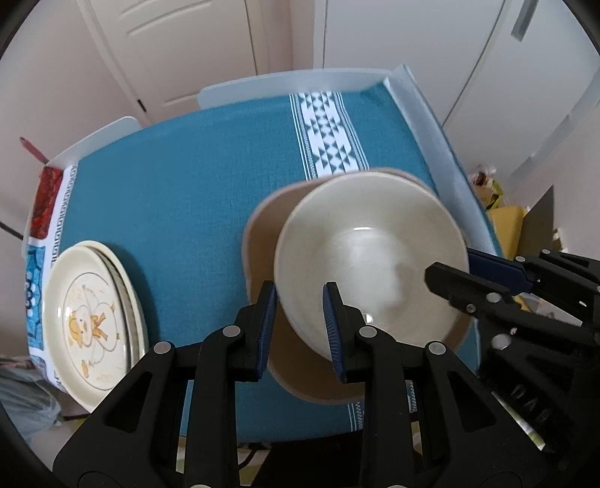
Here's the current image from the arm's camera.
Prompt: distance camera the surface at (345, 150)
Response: 24.1 cm.

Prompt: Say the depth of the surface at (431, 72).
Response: 33.5 cm.

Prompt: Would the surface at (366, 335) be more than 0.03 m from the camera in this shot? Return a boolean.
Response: True

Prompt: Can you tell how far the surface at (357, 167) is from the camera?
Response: 23.5 cm.

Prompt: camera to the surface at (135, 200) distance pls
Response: 22.4 cm.

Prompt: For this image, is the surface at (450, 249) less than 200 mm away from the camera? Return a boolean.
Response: True

